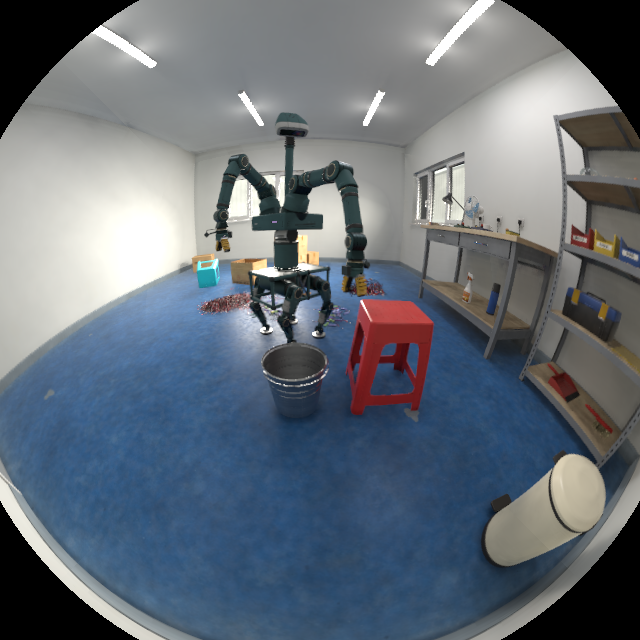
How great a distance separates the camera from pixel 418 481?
0.606 meters

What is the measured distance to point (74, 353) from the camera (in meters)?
1.120

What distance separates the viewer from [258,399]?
102.1 centimetres

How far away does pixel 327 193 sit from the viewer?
13.588 ft

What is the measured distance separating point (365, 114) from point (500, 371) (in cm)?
388.3

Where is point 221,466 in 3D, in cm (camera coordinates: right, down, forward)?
(-37.4, 55.7, 65.6)

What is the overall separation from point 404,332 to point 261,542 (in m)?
0.894

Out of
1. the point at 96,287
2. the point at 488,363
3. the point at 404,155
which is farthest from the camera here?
the point at 404,155

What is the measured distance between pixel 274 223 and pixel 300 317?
95.9 centimetres

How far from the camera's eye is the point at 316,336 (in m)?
1.593

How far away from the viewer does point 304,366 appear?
1062mm

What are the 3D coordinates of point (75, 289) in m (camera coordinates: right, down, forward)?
(-2.951, -0.368, 1.469)

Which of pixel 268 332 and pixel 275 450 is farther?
pixel 268 332

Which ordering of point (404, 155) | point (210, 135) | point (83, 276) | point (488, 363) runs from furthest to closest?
point (404, 155)
point (210, 135)
point (83, 276)
point (488, 363)

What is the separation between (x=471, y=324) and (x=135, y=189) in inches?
194.87

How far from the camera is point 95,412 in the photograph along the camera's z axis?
2.301 feet

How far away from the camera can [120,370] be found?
1.070m

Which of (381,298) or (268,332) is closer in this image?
(268,332)

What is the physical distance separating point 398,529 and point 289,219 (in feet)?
4.707

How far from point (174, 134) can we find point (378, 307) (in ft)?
14.929

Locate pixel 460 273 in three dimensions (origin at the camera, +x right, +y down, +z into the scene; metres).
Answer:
(1.843, -0.610, 2.461)

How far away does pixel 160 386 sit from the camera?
1.013 metres

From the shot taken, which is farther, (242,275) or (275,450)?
(242,275)
